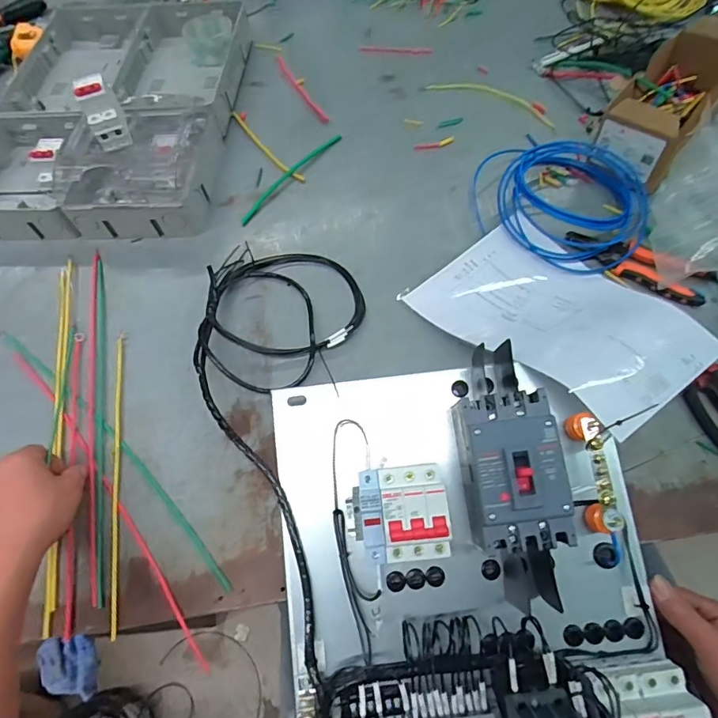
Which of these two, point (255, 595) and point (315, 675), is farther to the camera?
point (255, 595)

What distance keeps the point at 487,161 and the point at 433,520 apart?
49.3cm

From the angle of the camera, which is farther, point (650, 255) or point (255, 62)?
point (255, 62)

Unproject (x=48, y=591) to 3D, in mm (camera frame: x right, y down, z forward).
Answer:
(-295, 221, 457)

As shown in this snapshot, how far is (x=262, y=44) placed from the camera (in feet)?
2.909

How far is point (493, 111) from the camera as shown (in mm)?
755

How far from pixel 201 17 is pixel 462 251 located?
2.203 ft

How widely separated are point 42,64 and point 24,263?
16.75 inches

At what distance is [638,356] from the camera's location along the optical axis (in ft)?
1.604

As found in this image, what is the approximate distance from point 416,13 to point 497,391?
2.632 ft

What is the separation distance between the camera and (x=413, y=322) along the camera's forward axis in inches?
22.67

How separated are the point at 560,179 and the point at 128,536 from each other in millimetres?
701

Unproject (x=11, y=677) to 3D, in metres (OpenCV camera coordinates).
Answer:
(-0.235, 0.215, 0.325)

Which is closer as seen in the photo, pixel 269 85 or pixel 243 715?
pixel 269 85

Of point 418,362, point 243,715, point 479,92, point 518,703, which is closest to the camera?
point 518,703

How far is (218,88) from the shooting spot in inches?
29.27

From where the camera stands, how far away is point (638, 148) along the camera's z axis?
2.022 ft

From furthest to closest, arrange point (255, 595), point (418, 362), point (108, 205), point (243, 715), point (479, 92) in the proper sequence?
1. point (243, 715)
2. point (479, 92)
3. point (108, 205)
4. point (418, 362)
5. point (255, 595)

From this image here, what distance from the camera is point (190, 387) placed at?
56.1cm

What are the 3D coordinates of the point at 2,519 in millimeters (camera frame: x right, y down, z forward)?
(-289, 131, 390)

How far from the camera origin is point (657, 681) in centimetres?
37.9

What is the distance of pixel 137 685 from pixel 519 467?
952 millimetres

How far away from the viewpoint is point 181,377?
56.8 centimetres
